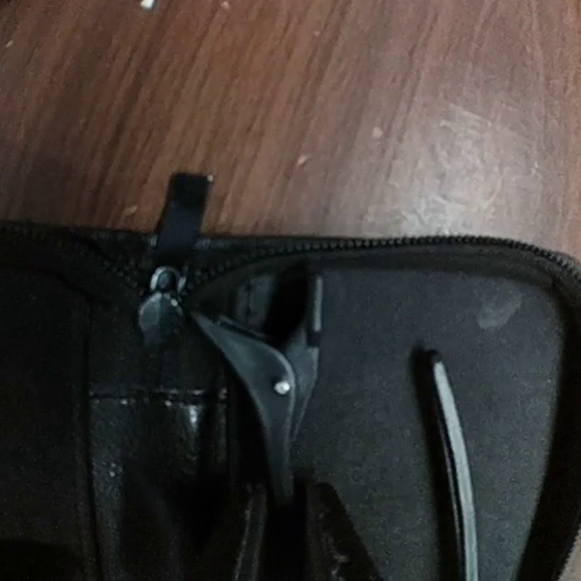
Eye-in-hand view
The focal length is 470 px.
**Question:** Is the black case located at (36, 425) leftward or rightward of the gripper?
**Answer:** Left

**Question:** In the tool frame, what's the up-or-down component of the offset to the black case from the tool axis (meters)? No need to be exact.
**Answer:** 0.02 m up

